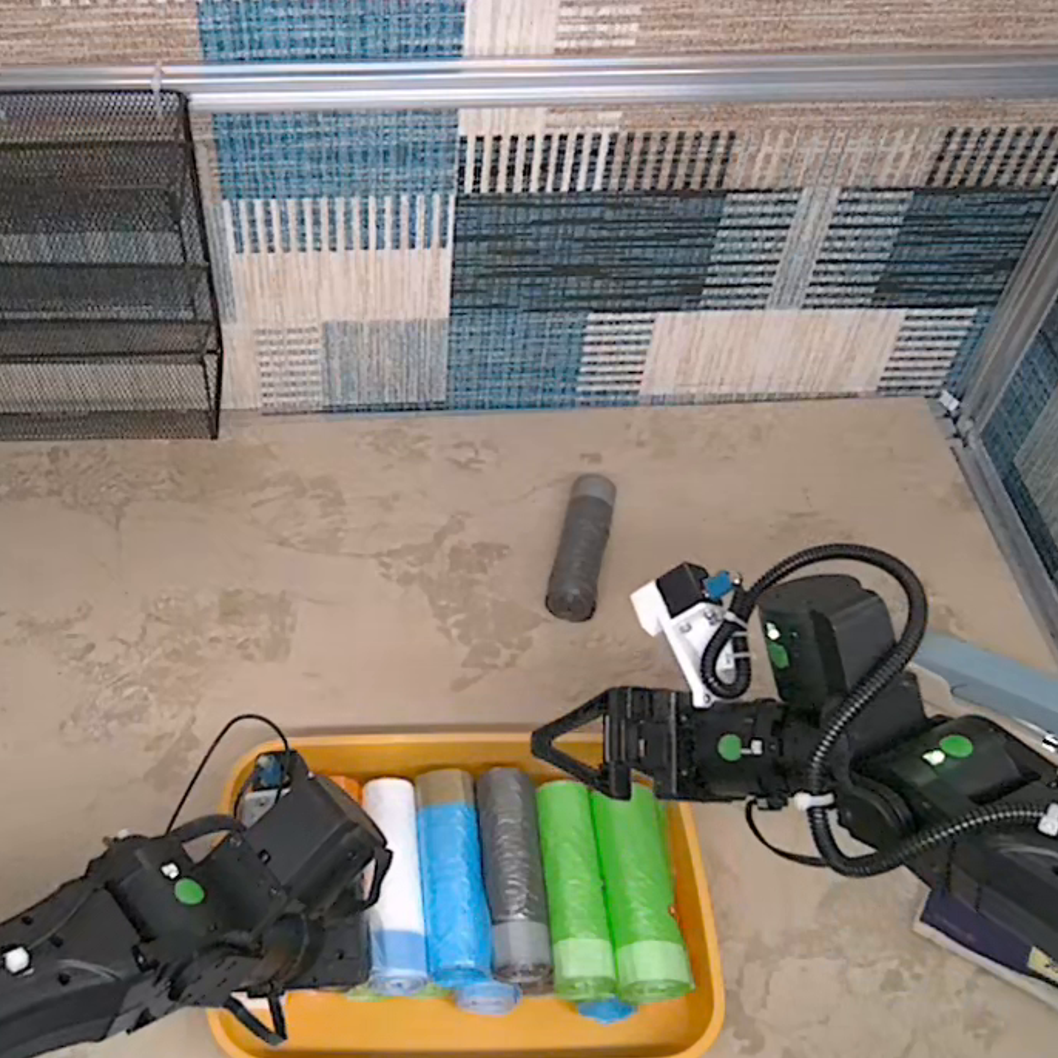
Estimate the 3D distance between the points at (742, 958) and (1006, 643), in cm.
40.7
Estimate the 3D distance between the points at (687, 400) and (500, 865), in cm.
62.7
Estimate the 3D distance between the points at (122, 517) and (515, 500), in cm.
38.9
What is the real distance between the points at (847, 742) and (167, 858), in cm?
36.1
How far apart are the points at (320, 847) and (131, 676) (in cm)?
46.1
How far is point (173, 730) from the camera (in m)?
1.00
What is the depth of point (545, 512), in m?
1.15
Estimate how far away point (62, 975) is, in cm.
52.2
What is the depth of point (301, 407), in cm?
125.7
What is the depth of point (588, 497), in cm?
112.1
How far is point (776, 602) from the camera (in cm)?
65.7
